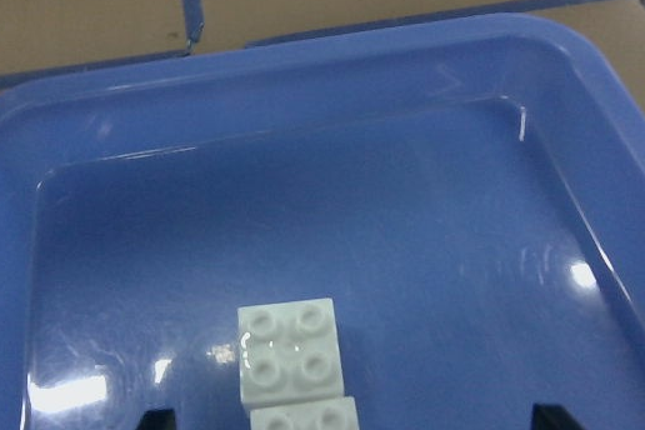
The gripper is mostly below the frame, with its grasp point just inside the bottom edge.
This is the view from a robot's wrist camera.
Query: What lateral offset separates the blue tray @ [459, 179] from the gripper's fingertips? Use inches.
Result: 2.0 inches to the right
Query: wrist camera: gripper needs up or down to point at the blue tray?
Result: Up
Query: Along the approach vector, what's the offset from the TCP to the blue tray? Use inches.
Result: Approx. 3.6 inches
